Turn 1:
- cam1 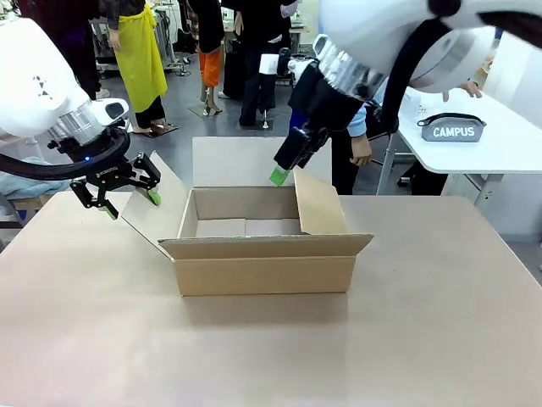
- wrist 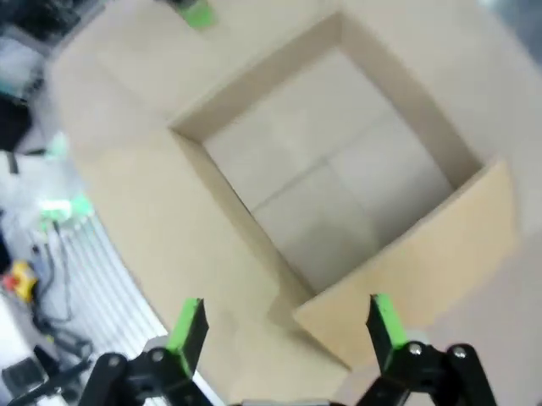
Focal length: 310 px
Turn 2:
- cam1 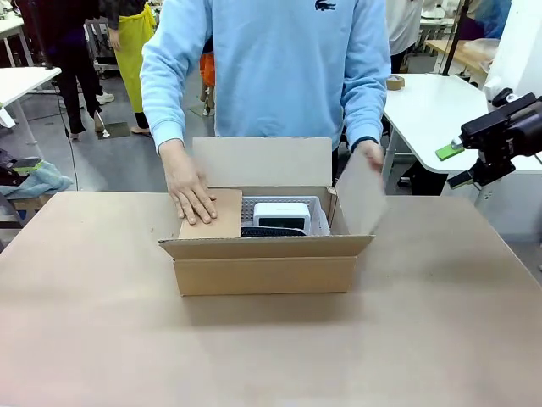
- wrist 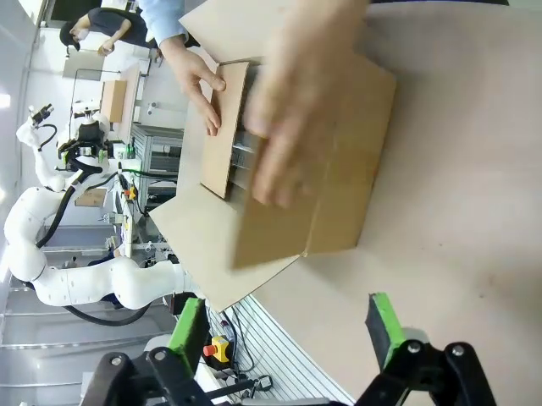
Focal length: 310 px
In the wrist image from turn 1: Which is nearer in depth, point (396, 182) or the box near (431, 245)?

box near (431, 245)

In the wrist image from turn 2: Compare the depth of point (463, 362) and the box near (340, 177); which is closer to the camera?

point (463, 362)

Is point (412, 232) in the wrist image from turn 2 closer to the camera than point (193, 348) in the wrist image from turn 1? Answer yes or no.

No.

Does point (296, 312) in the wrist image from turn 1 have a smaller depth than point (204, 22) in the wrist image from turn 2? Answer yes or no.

Yes.

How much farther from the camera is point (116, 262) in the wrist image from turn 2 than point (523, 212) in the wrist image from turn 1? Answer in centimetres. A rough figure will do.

58

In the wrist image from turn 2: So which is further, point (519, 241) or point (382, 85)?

point (382, 85)

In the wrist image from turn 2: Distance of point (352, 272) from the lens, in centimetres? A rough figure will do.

43

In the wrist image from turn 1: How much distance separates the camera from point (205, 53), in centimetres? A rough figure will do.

43

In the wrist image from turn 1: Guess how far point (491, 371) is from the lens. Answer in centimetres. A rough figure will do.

36

